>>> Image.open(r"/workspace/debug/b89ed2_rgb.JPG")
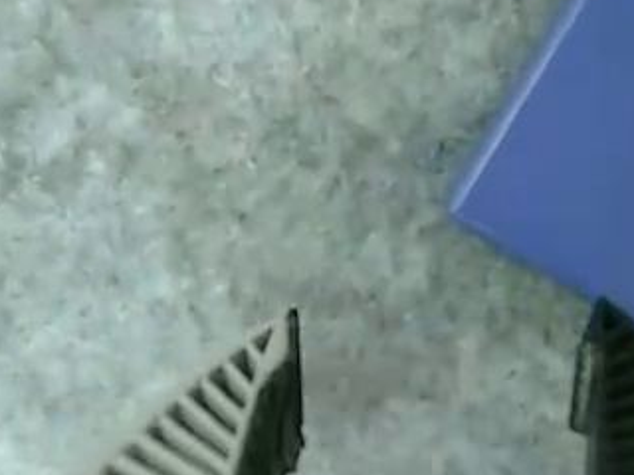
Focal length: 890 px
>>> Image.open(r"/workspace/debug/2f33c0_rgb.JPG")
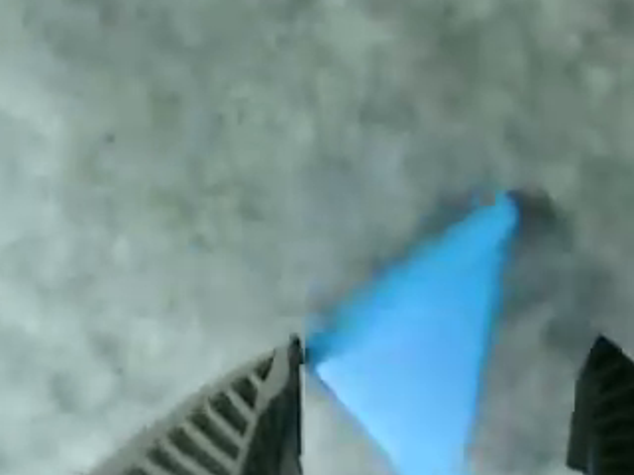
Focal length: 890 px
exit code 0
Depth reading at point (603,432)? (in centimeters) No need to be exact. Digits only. 10
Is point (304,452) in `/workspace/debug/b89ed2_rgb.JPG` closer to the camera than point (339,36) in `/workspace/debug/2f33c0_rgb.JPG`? No
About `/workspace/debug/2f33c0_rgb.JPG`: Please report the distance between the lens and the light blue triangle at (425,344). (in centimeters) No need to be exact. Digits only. 12
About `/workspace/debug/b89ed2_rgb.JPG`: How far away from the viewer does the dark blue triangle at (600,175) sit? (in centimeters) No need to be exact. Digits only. 12
